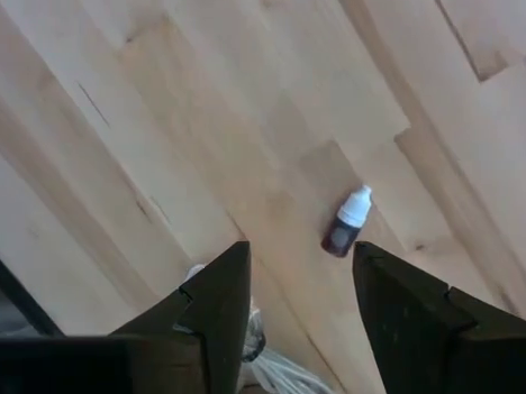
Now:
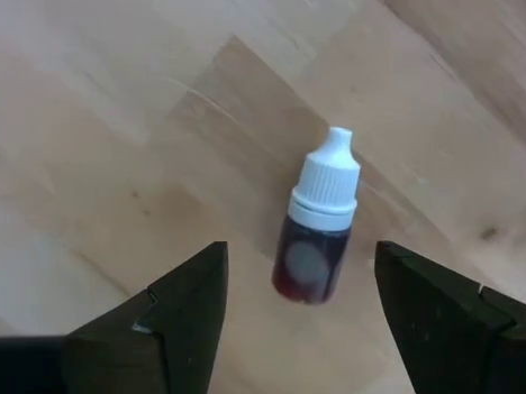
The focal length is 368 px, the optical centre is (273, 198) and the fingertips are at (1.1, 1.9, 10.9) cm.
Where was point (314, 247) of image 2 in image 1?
[345, 231]
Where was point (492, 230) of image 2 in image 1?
[421, 246]
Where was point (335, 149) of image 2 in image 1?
[363, 194]
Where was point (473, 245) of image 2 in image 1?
[413, 252]
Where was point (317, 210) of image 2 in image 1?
[350, 216]
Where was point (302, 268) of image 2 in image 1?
[338, 240]
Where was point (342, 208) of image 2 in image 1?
[360, 218]
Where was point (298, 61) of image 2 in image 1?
[357, 154]
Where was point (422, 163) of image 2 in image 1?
[396, 208]
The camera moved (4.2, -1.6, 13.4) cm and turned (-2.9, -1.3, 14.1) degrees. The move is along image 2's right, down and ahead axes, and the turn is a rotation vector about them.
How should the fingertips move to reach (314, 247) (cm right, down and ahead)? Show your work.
In image 1: (345, 231)
Lens distortion: small
Corrected for the turn = (345, 231) rotated by (2.9, 1.3, -14.1) degrees = (357, 193)
Disparity in y = 193 - 247 = -54 px
Pixels from centre = 193 - 198 = -5 px
Depth = (focal length × move down - pixels from centre × move ahead) / disparity = (368 × (-1.6) - (-5) × 13.4) / (-54) = (-588.8 - (-67)) / (-54) = -521.8 / (-54) = 9.7 cm
Right of the camera = (x - centre x) × depth / focal length = (314 - 273) × 9.7 / 368 = 1.1 cm
Down from the camera = (y - centre y) × depth / focal length = (247 - 198) × 9.7 / 368 = 1.3 cm
From the fingertips = (right, down, depth) - fingertips = (1.1, 1.3, 9.7) - (1.1, 1.9, 10.9) = (0.0, -0.6, -1.2) cm
Would closing now pinch that exact spot? yes
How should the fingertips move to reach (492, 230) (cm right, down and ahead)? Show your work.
In image 1: (421, 246)
Lens distortion: small
Corrected for the turn = (421, 246) rotated by (2.9, 1.3, -14.1) degrees = (435, 189)
Disparity in x = 435 - 492 = -57 px
Pixels from centre = 435 - 273 = 162 px
Depth = (focal length × move right - pixels from centre × move ahead) / disparity = (368 × 4.2 - 162 × 13.4) / (-57) = (1545.6 - 2170.8) / (-57) = -625.2 / (-57) = 11.0 cm
Right of the camera = (x - centre x) × depth / focal length = (492 - 273) × 11.0 / 368 = 6.5 cm
Down from the camera = (y - centre y) × depth / focal length = (230 - 198) × 11.0 / 368 = 1.0 cm
From the fingertips = (right, down, depth) - fingertips = (6.5, 1.0, 11.0) - (1.1, 1.9, 10.9) = (5.4, -0.9, 0.1) cm
Would closing now pinch that exact spot? no
